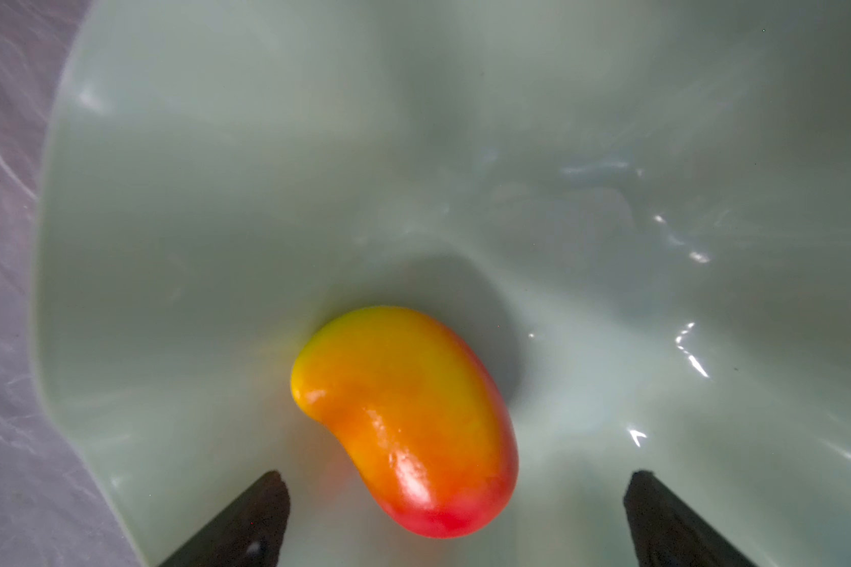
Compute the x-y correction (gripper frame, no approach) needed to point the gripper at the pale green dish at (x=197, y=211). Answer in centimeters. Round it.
You'd move 5 cm left and 7 cm up.
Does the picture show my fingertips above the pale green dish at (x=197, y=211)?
No.
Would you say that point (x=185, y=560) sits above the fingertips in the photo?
No.
